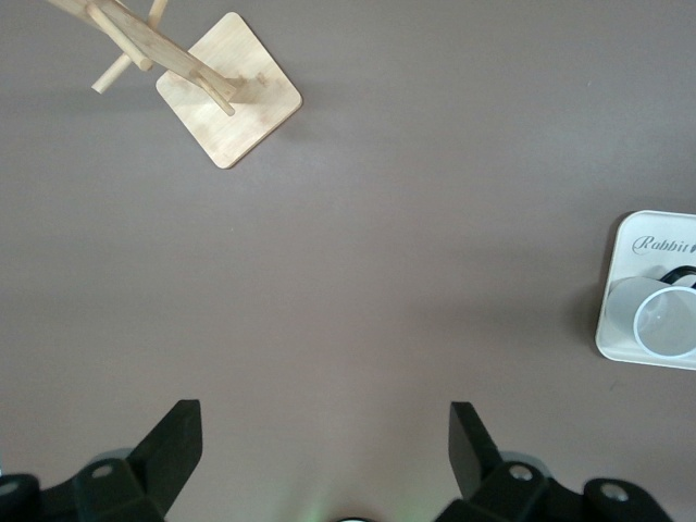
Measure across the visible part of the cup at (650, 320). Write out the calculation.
Actual span: about 10.2 cm
Endpoints: (650, 278), (650, 355)
Apparent span = 355 - 278 = 77 px
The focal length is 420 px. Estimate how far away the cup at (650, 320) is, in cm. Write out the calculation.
Depth = focal length * actual span / apparent span = 420 * 10.2 / 77 = 55.6 cm
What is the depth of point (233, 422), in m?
0.705
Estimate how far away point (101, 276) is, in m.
0.685
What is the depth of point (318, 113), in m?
0.613
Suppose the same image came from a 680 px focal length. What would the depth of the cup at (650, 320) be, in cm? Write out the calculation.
Depth = focal length * actual span / apparent span = 680 * 10.2 / 77 = 90.1 cm
